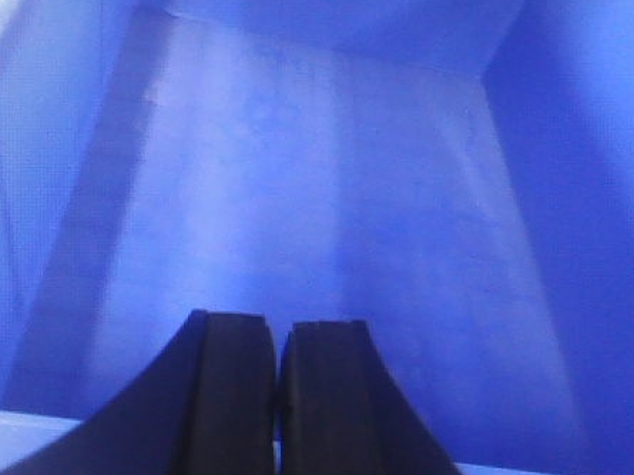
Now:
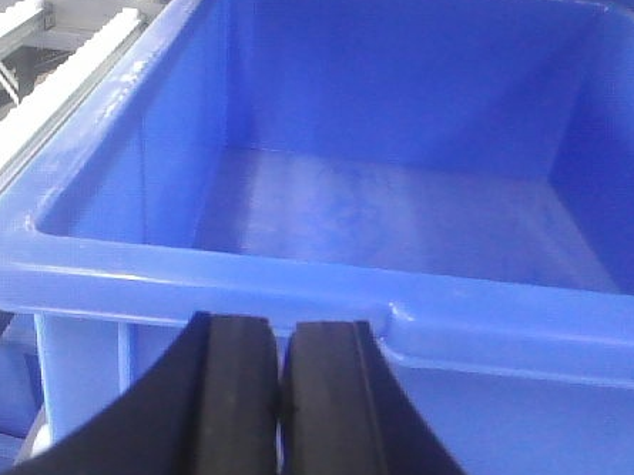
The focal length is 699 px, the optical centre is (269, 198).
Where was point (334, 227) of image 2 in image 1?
[246, 133]
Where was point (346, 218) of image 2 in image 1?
[261, 121]
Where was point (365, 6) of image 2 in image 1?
out of view
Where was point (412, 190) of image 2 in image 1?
[337, 84]
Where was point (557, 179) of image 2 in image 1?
[491, 80]
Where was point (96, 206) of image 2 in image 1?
out of view
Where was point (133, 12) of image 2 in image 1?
out of view
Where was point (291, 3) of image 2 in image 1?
out of view
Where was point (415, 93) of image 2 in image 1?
out of view
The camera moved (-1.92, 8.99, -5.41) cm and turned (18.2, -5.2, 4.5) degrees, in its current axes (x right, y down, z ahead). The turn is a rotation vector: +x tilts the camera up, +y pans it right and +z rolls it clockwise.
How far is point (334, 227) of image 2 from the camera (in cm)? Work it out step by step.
Match in image 1: (246, 133)
Lens distortion: small
With the camera's turn undone = (246, 133) rotated by (-18.2, 5.2, -4.5) degrees = (314, 357)
Parallax in y = 357 - 227 = 130 px
Pixels from centre = 357 - 198 = 159 px
Depth = (focal length * move down - pixels from centre * move ahead) / parallax = (699 * 8.99 - 159 * (-5.41)) / 130 = (6284.01 - (-860.19)) / 130 = 7144.2 / 130 = 55.0 cm
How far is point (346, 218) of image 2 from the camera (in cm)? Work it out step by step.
Match in image 1: (261, 121)
Lens distortion: small
With the camera's turn undone = (261, 121) rotated by (-18.2, 5.2, -4.5) degrees = (328, 344)
Parallax in y = 344 - 218 = 126 px
Pixels from centre = 344 - 198 = 146 px
Depth = (focal length * move down - pixels from centre * move ahead) / parallax = (699 * 8.99 - 146 * (-5.41)) / 126 = (6284.01 - (-789.86)) / 126 = 7073.87 / 126 = 56.1 cm
